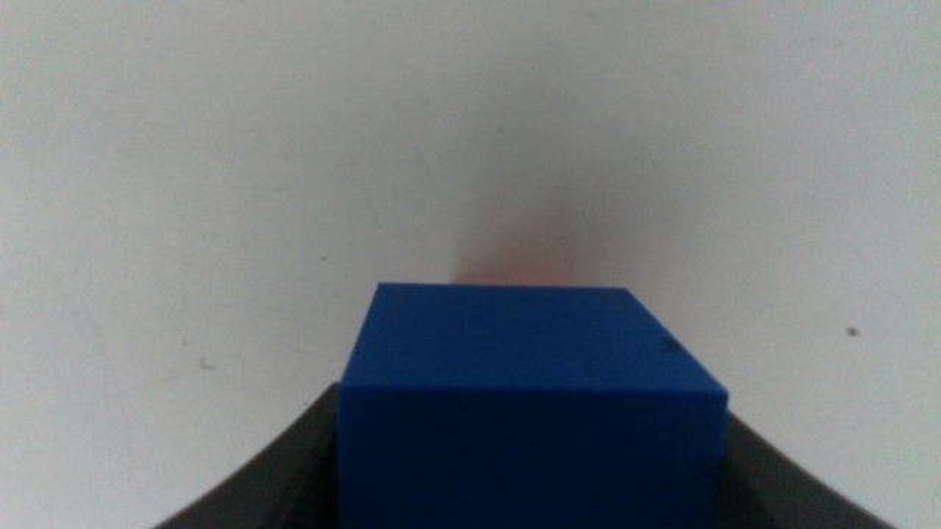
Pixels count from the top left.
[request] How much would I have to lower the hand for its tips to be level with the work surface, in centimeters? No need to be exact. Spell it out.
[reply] Thirteen centimetres.
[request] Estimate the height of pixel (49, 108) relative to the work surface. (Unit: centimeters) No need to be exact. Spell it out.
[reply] Zero centimetres.
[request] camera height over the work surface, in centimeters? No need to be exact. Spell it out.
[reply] Twenty-five centimetres.
